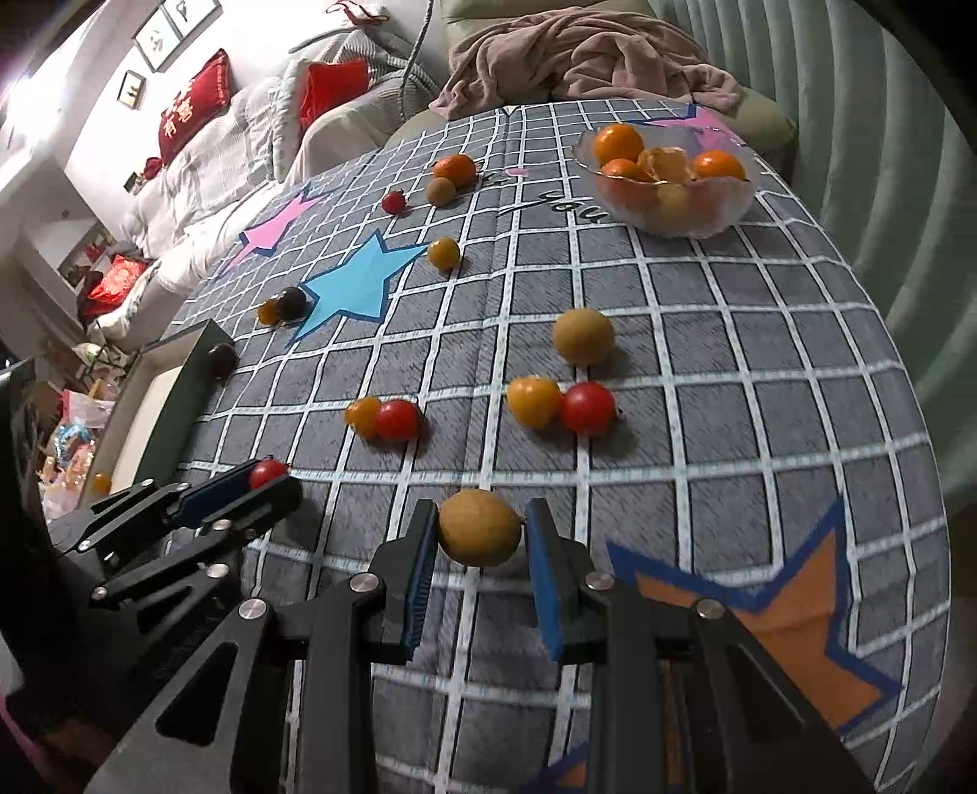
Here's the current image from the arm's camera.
**In a left-right mirrored copy of the photo, which side of the dark round fruit at 293,302 is the tan round fruit at 480,530 on, left or right?**
left

**As a shutter curtain closes across the frame starting from the left, which is hidden last, the dark round fruit at 293,302 or the tan round fruit at 480,530?**
the tan round fruit

